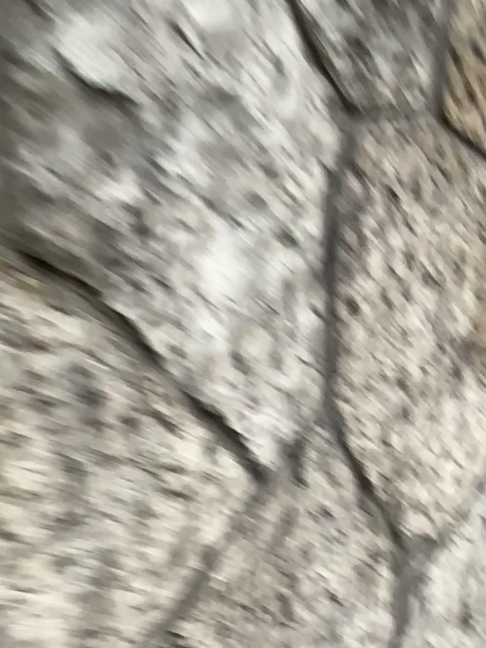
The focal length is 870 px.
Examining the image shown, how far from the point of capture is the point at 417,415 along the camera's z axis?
114 centimetres

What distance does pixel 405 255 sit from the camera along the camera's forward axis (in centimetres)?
109

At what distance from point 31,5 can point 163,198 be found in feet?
0.64

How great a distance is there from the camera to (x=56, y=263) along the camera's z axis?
2.29ft

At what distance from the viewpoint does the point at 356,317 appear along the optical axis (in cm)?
103

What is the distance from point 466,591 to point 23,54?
1013 millimetres

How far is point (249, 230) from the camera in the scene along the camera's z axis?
0.87 m

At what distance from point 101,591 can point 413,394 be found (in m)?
0.52

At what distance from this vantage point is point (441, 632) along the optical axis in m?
1.28

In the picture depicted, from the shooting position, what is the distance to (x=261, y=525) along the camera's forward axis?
0.92 m

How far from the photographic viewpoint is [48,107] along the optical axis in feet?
2.25

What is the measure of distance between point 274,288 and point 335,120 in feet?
0.68

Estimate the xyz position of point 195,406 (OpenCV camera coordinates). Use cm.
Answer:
(-4, 8, 83)

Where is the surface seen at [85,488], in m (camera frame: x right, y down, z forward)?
(-0.13, 0.14, 0.75)

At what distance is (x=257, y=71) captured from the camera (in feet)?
2.84

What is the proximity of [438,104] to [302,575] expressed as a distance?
0.61 meters

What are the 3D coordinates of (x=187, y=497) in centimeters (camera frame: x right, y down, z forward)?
(-5, 17, 84)
